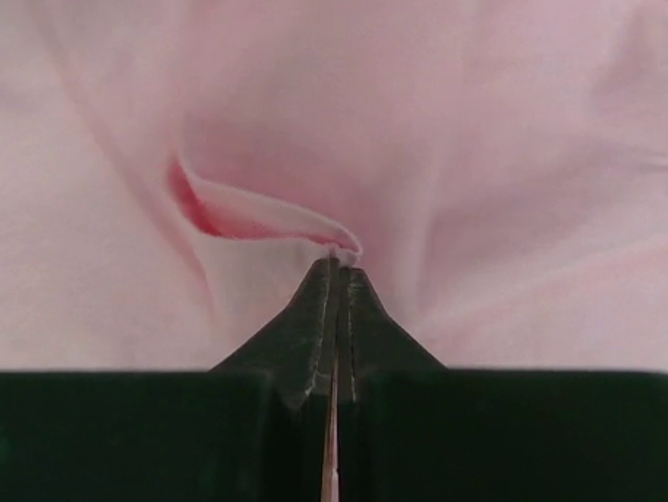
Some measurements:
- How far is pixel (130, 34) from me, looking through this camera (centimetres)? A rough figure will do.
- 15 cm.
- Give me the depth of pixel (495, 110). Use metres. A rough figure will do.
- 0.17 m.
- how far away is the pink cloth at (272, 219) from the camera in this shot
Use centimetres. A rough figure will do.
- 16 cm.
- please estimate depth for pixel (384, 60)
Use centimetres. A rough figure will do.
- 16 cm.
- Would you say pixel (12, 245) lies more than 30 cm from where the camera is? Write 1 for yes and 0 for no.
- 0
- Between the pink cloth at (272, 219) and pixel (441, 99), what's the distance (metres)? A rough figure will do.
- 0.06 m.
